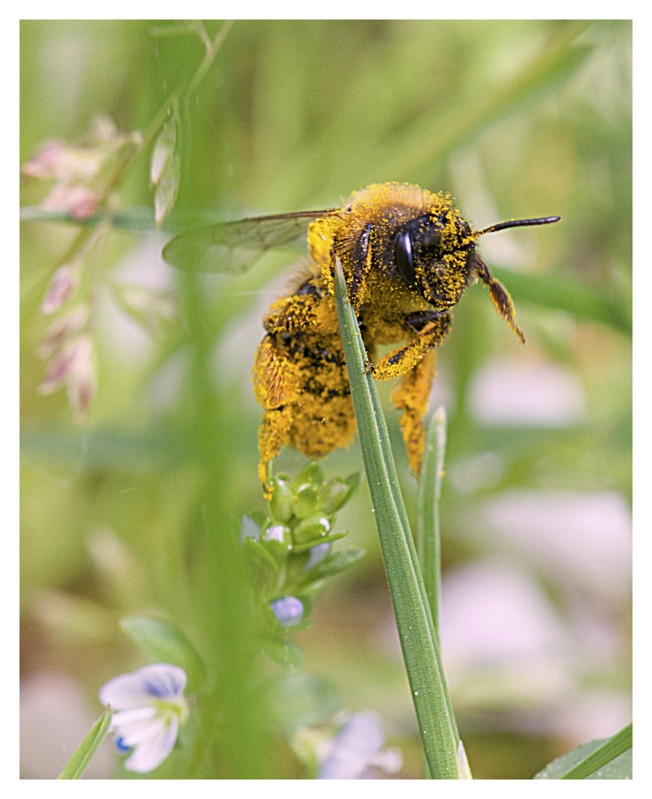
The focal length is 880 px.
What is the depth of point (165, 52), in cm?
4.5
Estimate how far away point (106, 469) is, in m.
0.048
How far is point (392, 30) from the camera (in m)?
0.046
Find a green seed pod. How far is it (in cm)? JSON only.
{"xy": [281, 500], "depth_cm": 3.8}
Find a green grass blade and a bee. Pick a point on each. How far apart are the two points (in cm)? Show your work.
Green grass blade: at (398, 558), depth ≈ 3.5 cm
Bee: at (383, 298), depth ≈ 3.8 cm
Gap across the image ≈ 1.1 cm
Depth gap = 3.8 − 3.5 = 0.3 cm
Distance = √(gap across the image² + depth gap²) = √(1.1² + 0.3²) = 1.1 cm
